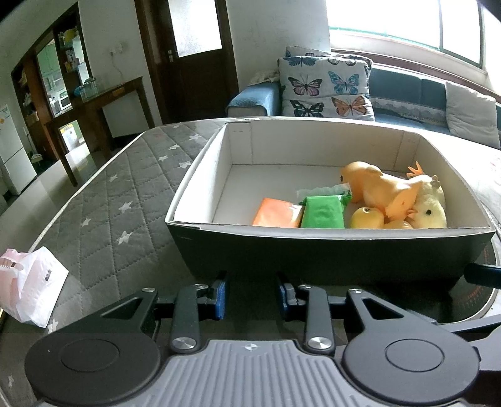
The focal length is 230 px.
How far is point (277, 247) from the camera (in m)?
0.15
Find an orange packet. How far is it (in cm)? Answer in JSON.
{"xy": [276, 213], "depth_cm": 22.0}
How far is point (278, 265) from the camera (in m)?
0.17
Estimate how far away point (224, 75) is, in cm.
183.4
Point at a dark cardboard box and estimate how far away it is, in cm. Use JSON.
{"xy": [328, 250], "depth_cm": 14.7}
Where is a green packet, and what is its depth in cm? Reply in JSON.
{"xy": [323, 211], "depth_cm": 20.4}
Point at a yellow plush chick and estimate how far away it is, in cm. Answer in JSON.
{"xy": [428, 208], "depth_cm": 17.4}
